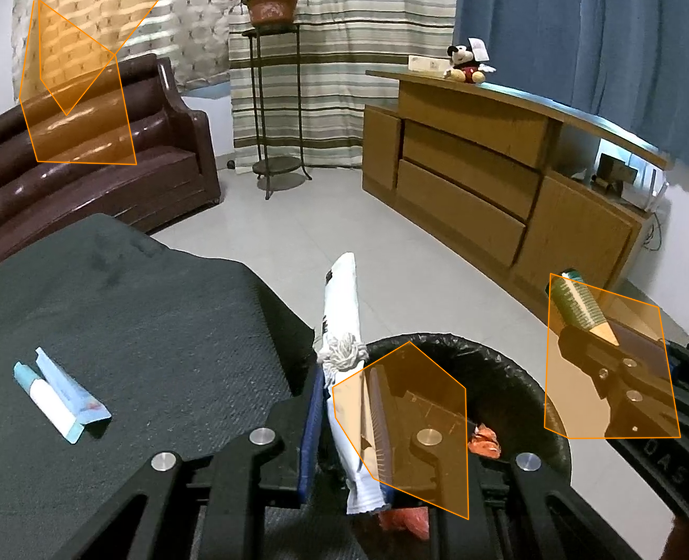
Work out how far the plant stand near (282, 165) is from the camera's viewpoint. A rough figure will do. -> Roughly 168 centimeters.
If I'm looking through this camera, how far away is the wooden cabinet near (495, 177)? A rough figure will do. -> Roughly 91 centimeters.
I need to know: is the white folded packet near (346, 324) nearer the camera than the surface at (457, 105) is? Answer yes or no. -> Yes.
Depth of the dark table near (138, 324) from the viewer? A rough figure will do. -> Roughly 18 centimeters.
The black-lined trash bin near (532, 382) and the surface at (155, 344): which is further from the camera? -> The black-lined trash bin near (532, 382).
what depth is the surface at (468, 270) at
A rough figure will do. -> Roughly 115 centimeters.
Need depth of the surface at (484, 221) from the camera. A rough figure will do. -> Roughly 102 centimeters.
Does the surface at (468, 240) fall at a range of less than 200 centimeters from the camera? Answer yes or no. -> Yes.
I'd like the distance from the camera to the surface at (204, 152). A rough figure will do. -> Roughly 139 centimeters.
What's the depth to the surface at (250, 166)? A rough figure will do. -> Roughly 191 centimeters.
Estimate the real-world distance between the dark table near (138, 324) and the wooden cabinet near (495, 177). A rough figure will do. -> Roughly 101 centimeters.
